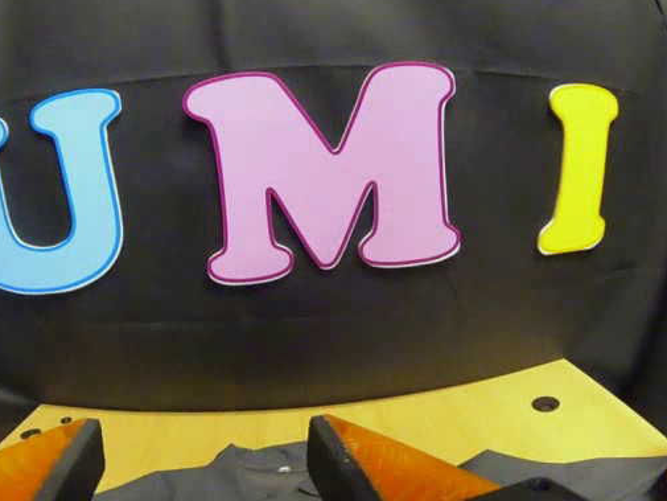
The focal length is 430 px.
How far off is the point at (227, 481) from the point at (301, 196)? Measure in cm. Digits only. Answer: 47.2
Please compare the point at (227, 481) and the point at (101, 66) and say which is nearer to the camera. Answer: point at (101, 66)
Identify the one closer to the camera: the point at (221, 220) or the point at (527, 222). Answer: point at (221, 220)
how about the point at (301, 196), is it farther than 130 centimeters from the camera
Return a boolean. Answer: false
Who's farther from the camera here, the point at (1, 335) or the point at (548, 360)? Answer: point at (548, 360)
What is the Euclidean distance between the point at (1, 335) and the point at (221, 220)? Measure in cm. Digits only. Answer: 45.2
